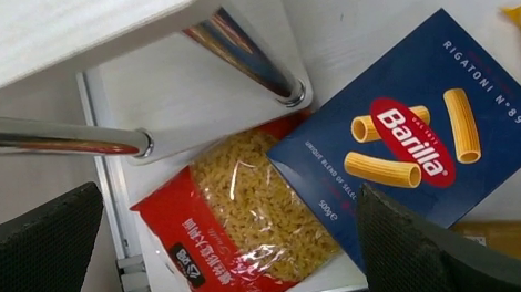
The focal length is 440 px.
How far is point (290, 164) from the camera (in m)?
0.357
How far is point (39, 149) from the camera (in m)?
0.286
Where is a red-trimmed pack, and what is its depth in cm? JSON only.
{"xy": [234, 228], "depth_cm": 43.1}
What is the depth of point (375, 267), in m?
0.122
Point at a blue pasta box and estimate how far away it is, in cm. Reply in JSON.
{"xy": [436, 124], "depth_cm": 34.7}
